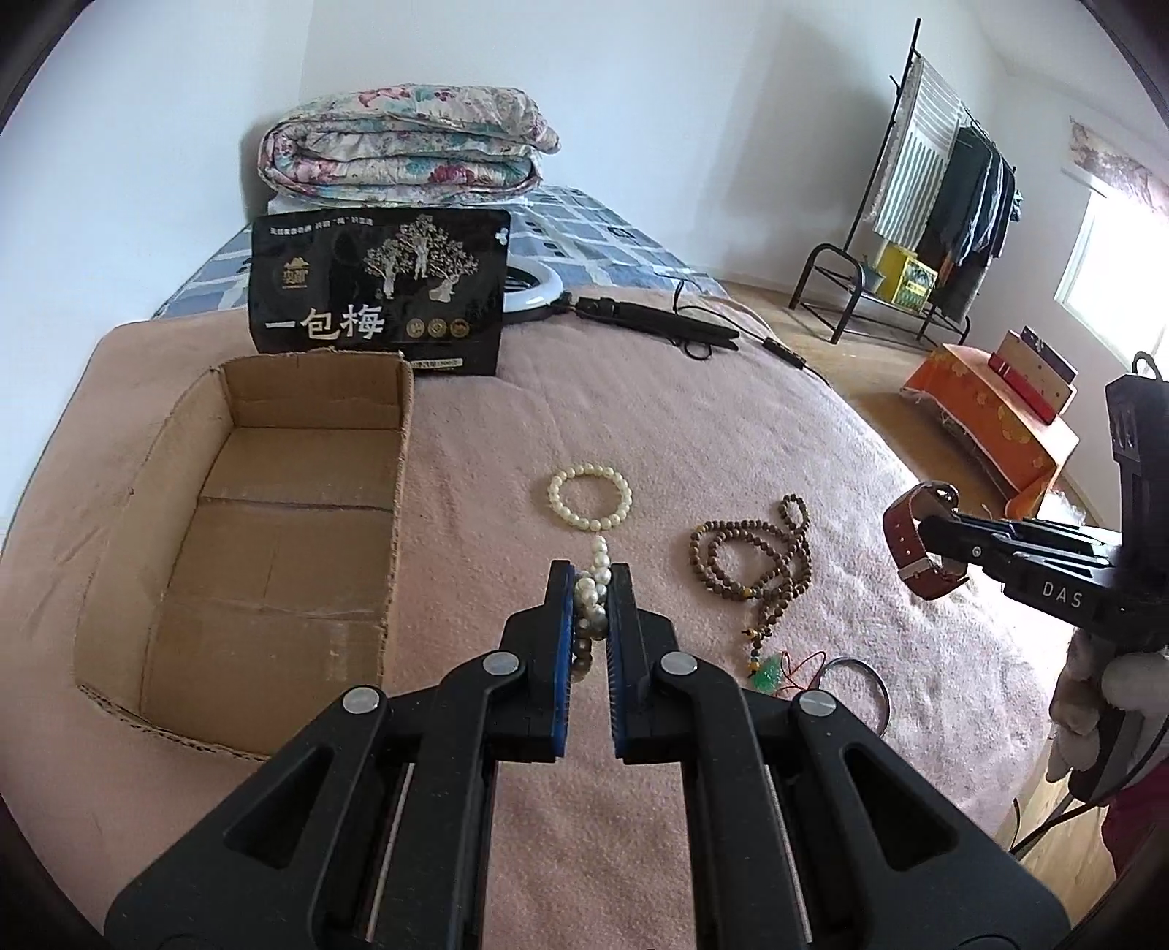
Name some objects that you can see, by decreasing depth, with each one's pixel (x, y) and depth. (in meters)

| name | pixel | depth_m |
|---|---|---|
| yellow box | [908, 283] | 1.678 |
| folded floral quilt | [408, 145] | 0.807 |
| black hair straightener | [679, 329] | 0.537 |
| black snack bag | [427, 285] | 0.347 |
| brown bead necklace | [790, 576] | 0.278 |

